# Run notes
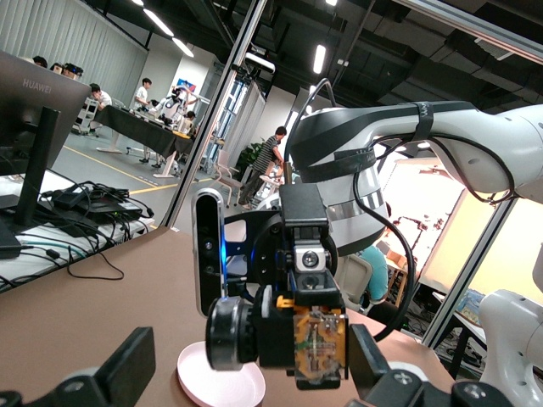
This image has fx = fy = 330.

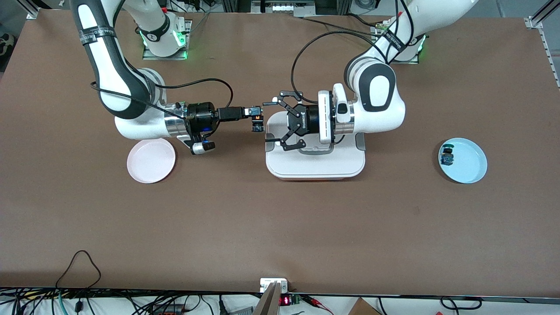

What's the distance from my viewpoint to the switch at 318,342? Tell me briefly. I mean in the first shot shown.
Looks like 6.1in.
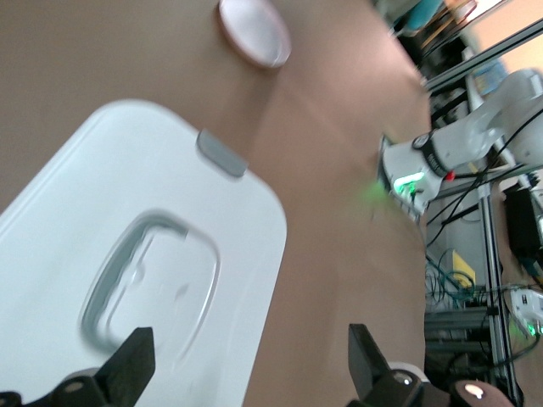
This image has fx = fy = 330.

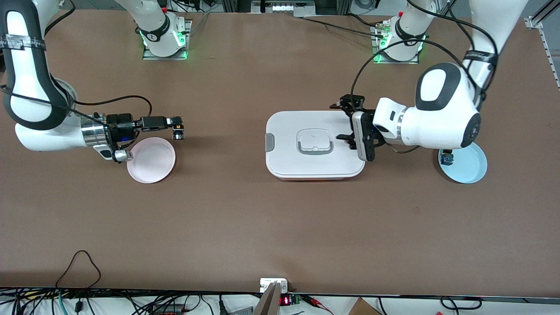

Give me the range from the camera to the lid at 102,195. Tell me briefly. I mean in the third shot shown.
I'd estimate 11.0in.
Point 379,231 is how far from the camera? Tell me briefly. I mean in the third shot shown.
Depth: 32.1in.
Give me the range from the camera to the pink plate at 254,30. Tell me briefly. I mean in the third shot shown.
Estimated at 28.2in.
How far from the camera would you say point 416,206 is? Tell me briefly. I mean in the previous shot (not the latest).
Roughly 37.7in.
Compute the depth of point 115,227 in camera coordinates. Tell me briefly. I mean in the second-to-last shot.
Roughly 11.0in.
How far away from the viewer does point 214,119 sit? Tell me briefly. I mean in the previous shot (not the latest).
About 22.3in.
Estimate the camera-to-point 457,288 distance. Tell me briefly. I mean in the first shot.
Somewhere near 55.0in.
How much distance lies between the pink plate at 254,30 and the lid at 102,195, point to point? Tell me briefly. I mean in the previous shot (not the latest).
It comes to 23.2in.
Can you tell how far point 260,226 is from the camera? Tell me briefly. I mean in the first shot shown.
9.3in.
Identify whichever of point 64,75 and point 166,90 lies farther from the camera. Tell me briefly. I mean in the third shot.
point 166,90
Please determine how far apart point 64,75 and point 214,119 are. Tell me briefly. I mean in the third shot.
Roughly 8.8in in a straight line.
